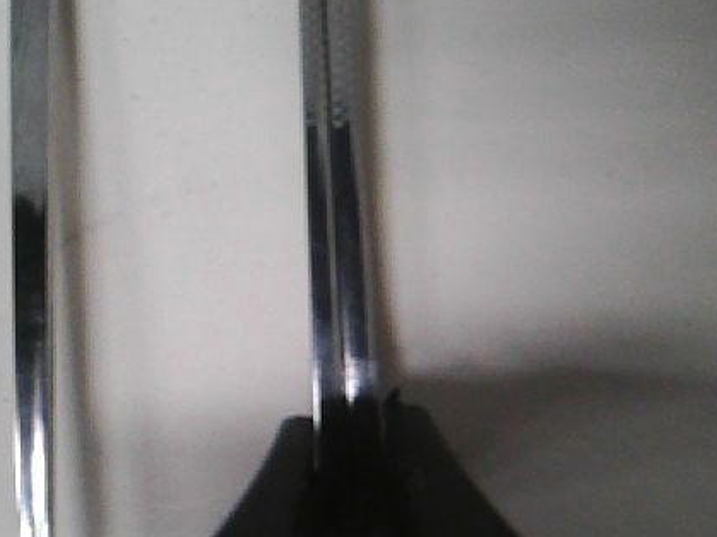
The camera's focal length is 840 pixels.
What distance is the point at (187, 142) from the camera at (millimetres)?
141 millimetres

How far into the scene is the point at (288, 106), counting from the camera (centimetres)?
13.7 centimetres

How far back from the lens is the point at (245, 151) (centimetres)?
13.8 centimetres

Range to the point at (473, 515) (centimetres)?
8.6 centimetres

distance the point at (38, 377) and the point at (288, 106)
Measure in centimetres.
6.4 centimetres

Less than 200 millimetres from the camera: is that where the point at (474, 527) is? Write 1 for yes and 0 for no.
1

